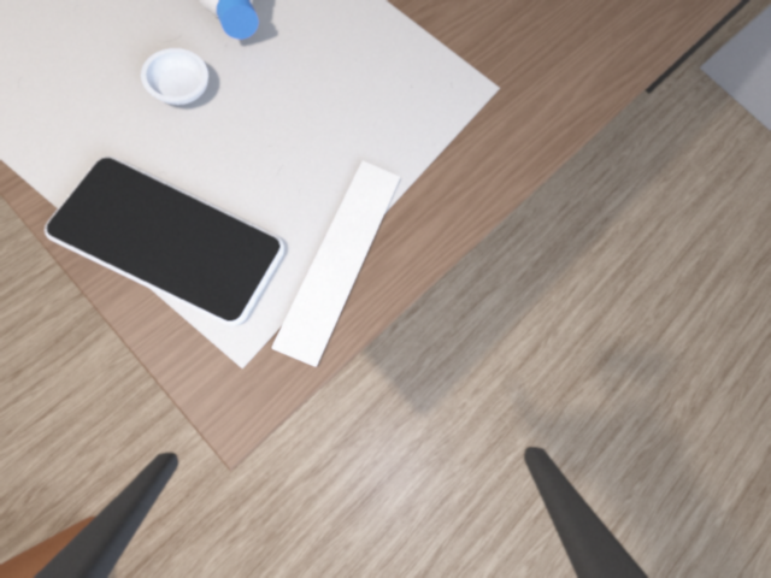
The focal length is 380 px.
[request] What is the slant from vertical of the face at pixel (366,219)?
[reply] 90 deg
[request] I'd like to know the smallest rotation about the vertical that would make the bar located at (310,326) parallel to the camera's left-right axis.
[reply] 68 deg
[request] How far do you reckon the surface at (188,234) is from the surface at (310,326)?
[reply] 11 cm
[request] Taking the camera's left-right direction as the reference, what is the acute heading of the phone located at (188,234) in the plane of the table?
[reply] 25 deg
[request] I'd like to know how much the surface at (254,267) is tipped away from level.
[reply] 0 deg
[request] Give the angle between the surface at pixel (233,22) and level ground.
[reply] 90 deg
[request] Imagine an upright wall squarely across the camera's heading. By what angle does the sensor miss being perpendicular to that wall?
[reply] 16 deg
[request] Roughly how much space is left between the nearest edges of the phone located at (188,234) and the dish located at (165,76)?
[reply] 6 cm
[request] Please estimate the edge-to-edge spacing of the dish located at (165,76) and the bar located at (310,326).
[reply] 14 cm
